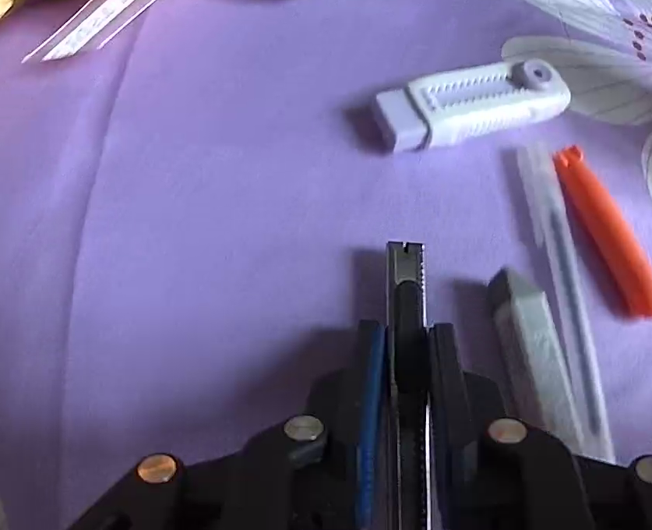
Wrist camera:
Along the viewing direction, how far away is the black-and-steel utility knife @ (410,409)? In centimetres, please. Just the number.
11.6
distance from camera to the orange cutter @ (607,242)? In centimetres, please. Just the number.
13.9
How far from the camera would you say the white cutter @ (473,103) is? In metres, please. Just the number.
0.149
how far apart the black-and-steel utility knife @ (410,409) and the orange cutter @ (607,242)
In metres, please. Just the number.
0.088
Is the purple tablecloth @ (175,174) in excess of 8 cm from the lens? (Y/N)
Y
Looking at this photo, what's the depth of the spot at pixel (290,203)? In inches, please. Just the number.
5.8
